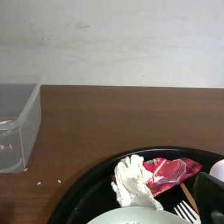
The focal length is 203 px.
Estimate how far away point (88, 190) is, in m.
0.288
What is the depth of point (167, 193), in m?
0.284
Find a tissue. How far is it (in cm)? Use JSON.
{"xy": [133, 180], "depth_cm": 27.5}
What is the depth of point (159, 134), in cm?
41.5
